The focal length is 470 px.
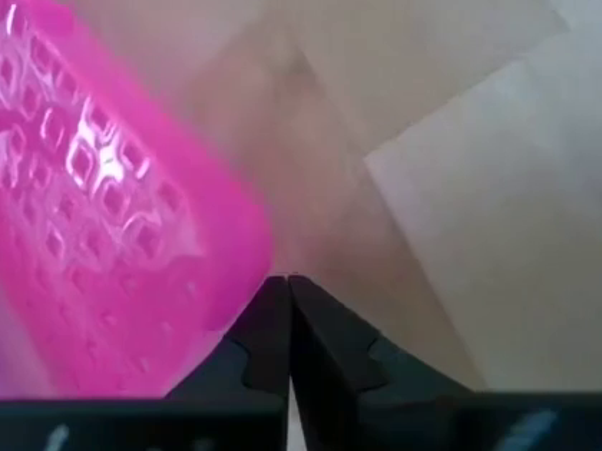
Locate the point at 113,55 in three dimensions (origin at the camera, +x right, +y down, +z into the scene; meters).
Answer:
(-0.062, -0.057, 0.147)

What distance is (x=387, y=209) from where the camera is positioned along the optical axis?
0.364ft

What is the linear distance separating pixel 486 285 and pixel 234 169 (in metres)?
0.07

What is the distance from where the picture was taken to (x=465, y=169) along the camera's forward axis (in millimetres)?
103

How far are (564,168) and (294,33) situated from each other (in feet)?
0.23

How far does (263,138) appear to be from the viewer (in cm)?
12.5

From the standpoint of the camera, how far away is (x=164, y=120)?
137 mm

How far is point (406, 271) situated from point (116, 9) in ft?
0.41

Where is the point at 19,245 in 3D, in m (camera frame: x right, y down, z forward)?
(-0.103, 0.007, 0.160)

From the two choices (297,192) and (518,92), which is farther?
(297,192)

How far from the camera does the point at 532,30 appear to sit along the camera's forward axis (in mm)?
97

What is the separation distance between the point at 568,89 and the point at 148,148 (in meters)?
0.10

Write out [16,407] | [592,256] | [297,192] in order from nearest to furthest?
1. [16,407]
2. [592,256]
3. [297,192]

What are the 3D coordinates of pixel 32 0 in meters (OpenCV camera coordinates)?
(-0.095, -0.080, 0.154)

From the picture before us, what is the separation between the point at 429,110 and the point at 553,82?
24 mm

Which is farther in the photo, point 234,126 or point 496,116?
point 234,126

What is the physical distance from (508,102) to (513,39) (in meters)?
0.01

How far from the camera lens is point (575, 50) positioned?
94 millimetres

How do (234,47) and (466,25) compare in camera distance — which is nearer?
(466,25)

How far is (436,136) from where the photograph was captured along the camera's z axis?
0.11 meters

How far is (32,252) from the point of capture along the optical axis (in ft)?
0.51

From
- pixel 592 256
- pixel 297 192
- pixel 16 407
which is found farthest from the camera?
pixel 297 192

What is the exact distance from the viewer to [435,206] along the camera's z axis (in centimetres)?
10.6
